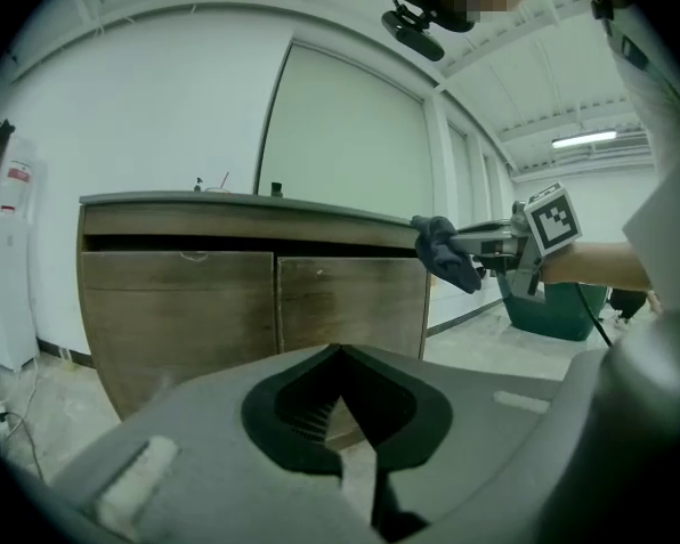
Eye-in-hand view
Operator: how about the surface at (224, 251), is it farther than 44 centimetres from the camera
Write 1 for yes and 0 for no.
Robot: 0
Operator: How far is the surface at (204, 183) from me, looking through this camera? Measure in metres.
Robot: Estimated at 0.590 metres.
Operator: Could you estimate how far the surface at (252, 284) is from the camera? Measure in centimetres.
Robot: The camera is 25.9 centimetres from the surface at (252, 284).
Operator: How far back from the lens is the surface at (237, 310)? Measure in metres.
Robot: The surface at (237, 310) sits about 0.251 metres away.
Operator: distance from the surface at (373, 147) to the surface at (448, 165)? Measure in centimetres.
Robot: I get 84.8 centimetres.
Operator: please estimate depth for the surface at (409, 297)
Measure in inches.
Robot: The surface at (409, 297) sits about 16.1 inches away.
